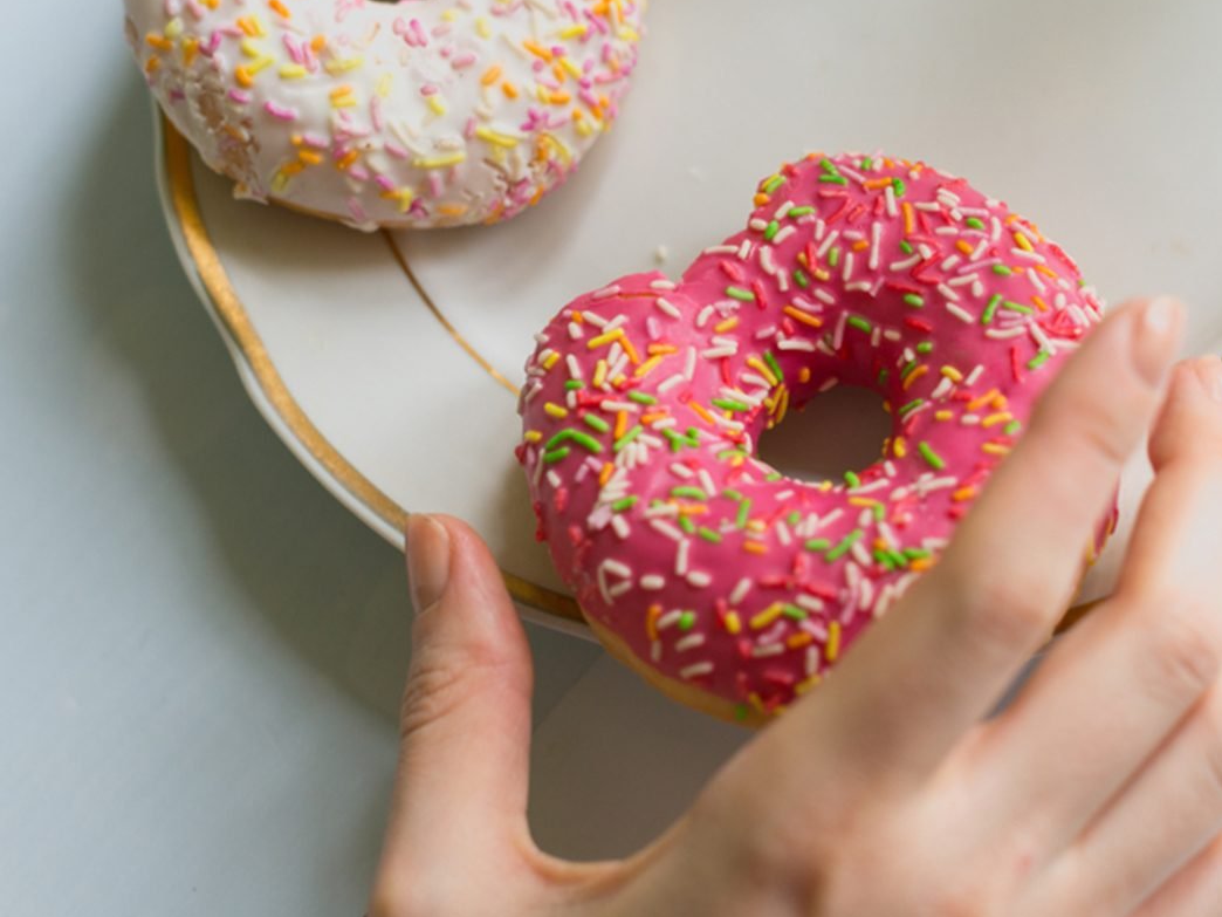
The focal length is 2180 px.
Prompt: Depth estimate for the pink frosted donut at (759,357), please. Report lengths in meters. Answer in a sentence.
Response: Measured from the camera, the pink frosted donut at (759,357) is 0.316 meters away.

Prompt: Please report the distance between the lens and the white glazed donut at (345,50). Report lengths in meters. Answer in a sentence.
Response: From where the picture was taken, the white glazed donut at (345,50) is about 0.324 meters away.

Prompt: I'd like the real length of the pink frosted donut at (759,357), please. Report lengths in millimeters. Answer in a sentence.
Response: The estimated length of the pink frosted donut at (759,357) is 82 millimeters.

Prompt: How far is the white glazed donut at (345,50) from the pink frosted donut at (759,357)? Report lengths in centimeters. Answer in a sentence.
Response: A string stretched from the white glazed donut at (345,50) to the pink frosted donut at (759,357) would measure 7.7 centimeters.

